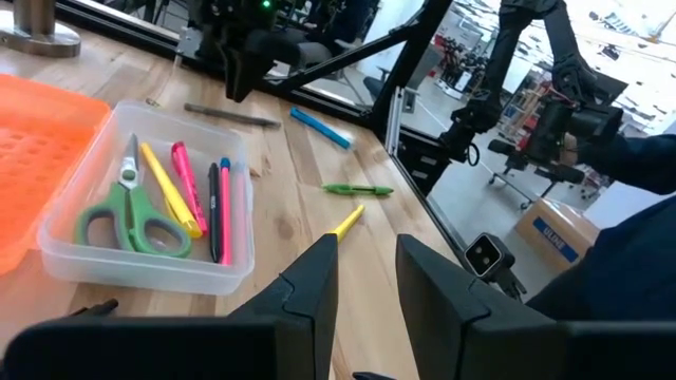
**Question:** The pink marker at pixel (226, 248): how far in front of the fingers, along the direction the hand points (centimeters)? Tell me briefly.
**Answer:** 16.1 cm ahead.

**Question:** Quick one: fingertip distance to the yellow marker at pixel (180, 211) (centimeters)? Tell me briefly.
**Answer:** I'd put it at 23.6 cm.

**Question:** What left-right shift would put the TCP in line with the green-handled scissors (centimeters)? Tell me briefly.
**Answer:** Close to 19.2 cm to the left.

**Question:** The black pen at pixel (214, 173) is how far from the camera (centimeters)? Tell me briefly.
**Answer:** The black pen at pixel (214, 173) sits about 36.7 cm away.

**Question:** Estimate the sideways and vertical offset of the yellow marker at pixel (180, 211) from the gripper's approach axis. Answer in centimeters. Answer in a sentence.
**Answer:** It's 14.9 cm to the left and 6.0 cm down in the gripper's frame.

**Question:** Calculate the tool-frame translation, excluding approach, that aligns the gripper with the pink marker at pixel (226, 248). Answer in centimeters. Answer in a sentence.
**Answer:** It's 10.8 cm to the left and 8.9 cm down in the gripper's frame.

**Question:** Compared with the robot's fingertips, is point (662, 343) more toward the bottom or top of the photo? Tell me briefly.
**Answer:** Point (662, 343) is closer to the bottom edge than the robot's fingertips.

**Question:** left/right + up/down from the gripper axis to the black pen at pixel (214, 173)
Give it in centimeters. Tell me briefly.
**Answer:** It's 14.6 cm to the left and 5.0 cm down.

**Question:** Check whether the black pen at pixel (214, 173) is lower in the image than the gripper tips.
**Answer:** No.

